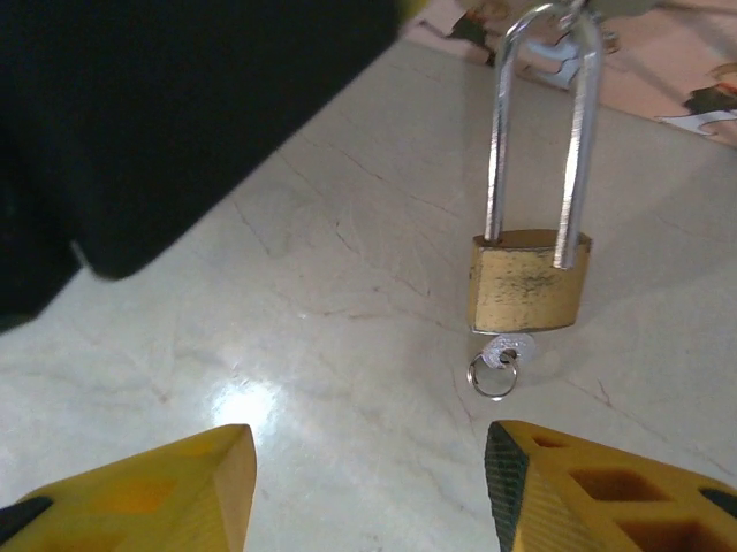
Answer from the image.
As seen in the photo, which lies farther from the camera: pixel (428, 91) or the padlock at (529, 281)? Answer in a sentence.
Answer: Pixel (428, 91) is the more distant one.
Estimate how far the long silver shackle at (541, 125) lies from the padlock at (529, 281) in the physical scene. Tell me briefly.
Answer: roughly 4.9 cm
What's the depth of the key at (516, 344) in this frame? Tell me briefly.
Answer: Roughly 13.6 cm.
Camera distance of the long silver shackle at (541, 125)? Answer in a sentence.
Answer: It's 13.4 cm away.
whats closer to the camera pixel (434, 101) or pixel (228, 475)
Answer in a sentence.
Answer: It looks like pixel (228, 475) is nearer.
What's the z-distance of pixel (104, 94) from the camera? Answer in a sentence.
Answer: It's roughly 3.1 cm from the lens.
What is the true 3D distance from the key at (516, 344) to pixel (428, 91)? Answer in a sentence.
Answer: My estimate is 8.3 cm.
